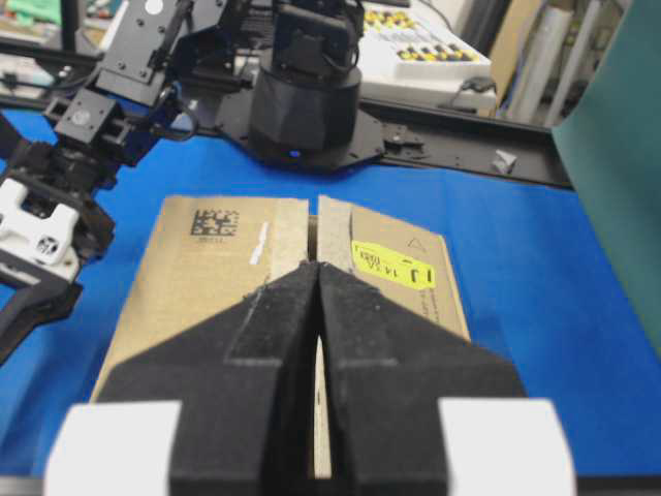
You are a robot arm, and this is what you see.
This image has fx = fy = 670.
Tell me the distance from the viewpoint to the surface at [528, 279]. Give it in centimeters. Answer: approximately 67 cm
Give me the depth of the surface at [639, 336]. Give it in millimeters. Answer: approximately 628 mm
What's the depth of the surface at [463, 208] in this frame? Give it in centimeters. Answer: approximately 76 cm
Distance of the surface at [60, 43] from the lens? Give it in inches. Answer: approximately 39 in
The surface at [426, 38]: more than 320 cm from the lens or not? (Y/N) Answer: N
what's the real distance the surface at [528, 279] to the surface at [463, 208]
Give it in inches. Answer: approximately 5 in
